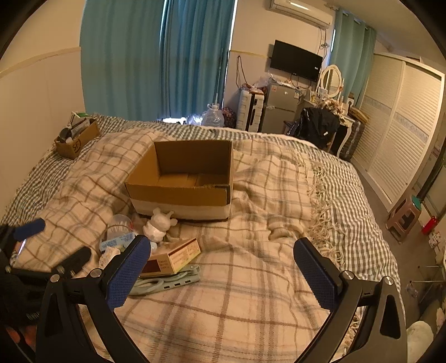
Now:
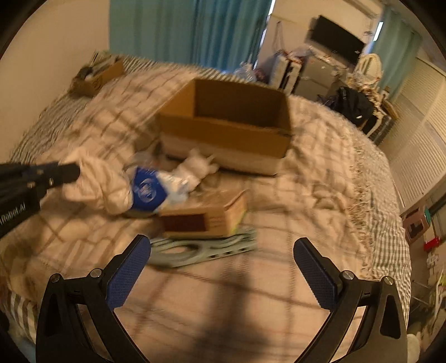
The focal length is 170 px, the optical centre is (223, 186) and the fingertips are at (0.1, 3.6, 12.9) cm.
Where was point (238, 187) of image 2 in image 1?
[195, 234]
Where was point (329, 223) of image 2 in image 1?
[279, 251]
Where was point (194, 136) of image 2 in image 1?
[154, 199]
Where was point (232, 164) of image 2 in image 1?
[188, 216]
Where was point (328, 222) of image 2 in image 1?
[278, 250]
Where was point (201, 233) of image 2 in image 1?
[157, 272]
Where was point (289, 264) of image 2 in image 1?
[224, 290]
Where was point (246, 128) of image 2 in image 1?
[190, 187]
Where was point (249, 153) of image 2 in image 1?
[197, 206]
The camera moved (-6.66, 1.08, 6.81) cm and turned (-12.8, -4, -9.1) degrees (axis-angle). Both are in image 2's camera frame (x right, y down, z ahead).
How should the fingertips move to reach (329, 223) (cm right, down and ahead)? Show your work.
Same point in image 1: (279, 251)
Lens distortion: too large to triangulate
Depth by eye ≈ 26.9 cm
Right of the camera ≈ 19.8 cm
Down from the camera ≈ 7.0 cm
Offset = (right, down, depth) - fingertips = (19.8, 7.0, 26.9) - (0.1, 3.6, 12.9) = (19.7, 3.4, 14.0) cm
Would closing now pinch that exact spot? no
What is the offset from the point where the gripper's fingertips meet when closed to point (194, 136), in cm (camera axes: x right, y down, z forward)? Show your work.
Same point in image 1: (154, 199)
Lens distortion: too large to triangulate
Depth by eye ≈ 26.1 cm
Right of the camera ≈ -4.5 cm
Down from the camera ≈ -7.9 cm
Offset = (right, down, depth) - fingertips = (-4.5, -7.9, 26.1) - (0.1, 3.6, 12.9) = (-4.6, -11.5, 13.2) cm
Would closing now pinch that exact spot? no
